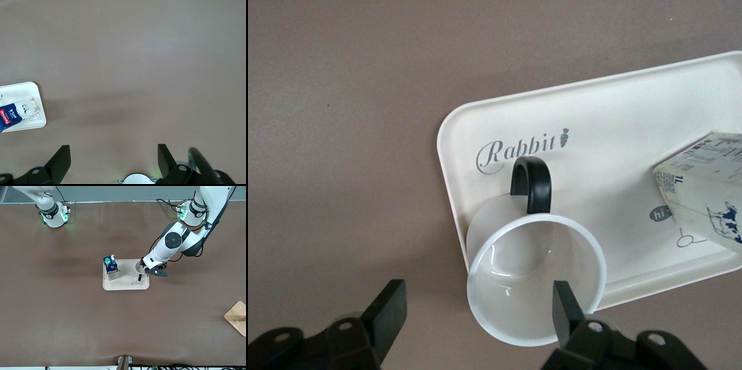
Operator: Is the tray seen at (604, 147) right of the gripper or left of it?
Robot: right
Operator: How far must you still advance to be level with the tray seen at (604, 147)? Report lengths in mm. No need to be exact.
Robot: 121
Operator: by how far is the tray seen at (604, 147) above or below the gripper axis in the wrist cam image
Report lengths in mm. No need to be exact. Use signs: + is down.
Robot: -90
